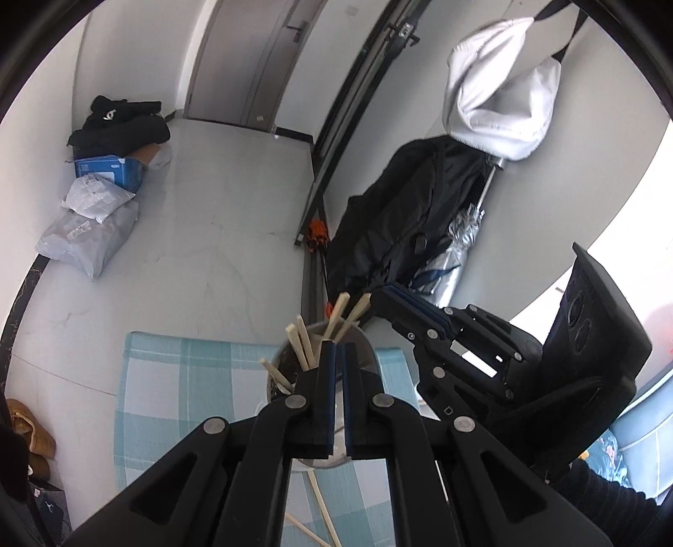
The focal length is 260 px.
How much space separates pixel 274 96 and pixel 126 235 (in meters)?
1.756

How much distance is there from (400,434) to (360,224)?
54.1 cm

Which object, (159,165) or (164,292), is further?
(159,165)

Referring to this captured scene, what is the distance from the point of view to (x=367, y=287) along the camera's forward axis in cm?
50.8

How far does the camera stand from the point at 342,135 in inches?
30.87

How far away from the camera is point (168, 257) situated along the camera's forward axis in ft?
2.787

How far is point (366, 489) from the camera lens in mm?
272

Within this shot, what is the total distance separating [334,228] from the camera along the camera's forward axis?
1169 mm

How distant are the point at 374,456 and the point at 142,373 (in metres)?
0.327

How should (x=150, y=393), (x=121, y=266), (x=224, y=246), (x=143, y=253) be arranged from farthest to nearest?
1. (x=224, y=246)
2. (x=143, y=253)
3. (x=121, y=266)
4. (x=150, y=393)

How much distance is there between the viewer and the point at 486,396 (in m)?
0.110

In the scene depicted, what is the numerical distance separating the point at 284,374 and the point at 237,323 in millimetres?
705

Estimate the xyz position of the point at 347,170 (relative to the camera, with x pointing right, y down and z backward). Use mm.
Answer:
(50, -521, -1076)

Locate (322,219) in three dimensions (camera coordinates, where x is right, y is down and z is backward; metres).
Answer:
(-0.066, -0.334, -1.246)

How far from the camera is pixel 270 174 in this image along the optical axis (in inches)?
59.70

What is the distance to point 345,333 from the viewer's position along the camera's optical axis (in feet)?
0.730

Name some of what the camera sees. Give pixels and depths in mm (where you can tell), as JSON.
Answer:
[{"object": "metal cup", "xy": [364, 343], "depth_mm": 233}, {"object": "blue-and-white checked cloth", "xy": [177, 379], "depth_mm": 274}, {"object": "blue box", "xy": [107, 171]}, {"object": "black jacket", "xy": [404, 211], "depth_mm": 407}]

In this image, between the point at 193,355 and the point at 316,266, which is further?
the point at 316,266
